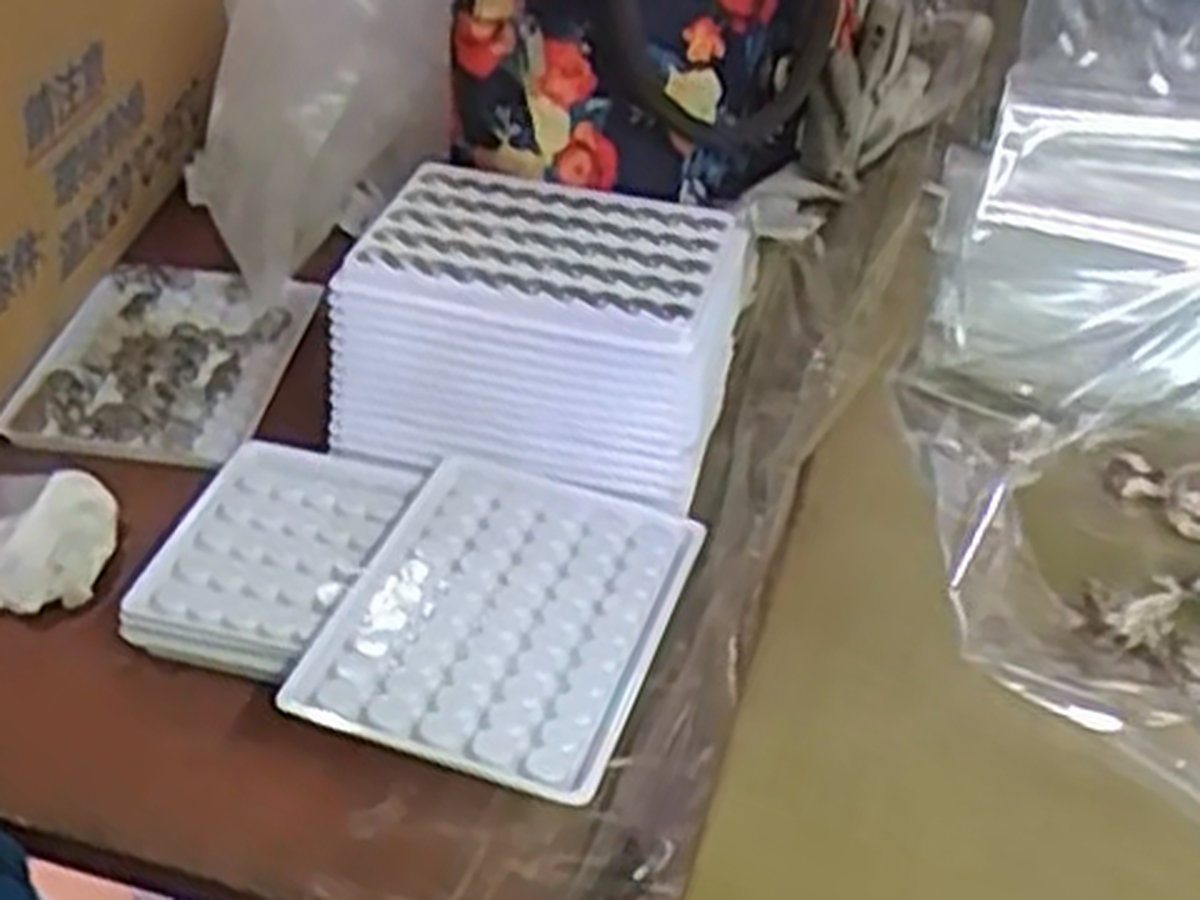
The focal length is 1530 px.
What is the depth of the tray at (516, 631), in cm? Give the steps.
Opposite edges: (334, 606), (634, 704)
True size ≈ 9.6 cm
Apparent size = √((634 − 334)² + (704 − 606)²) = 316 px
Distance from the camera = focal length × true size ÷ apparent size = 1530 × 9.6 ÷ 316 = 46.5 cm
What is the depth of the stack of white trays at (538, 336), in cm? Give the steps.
Opposite edges: (327, 296), (728, 368)
True size ≈ 14.6 cm
Apparent size = √((728 − 327)² + (368 − 296)²) = 407 px
Distance from the camera = focal length × true size ÷ apparent size = 1530 × 14.6 ÷ 407 = 54.9 cm
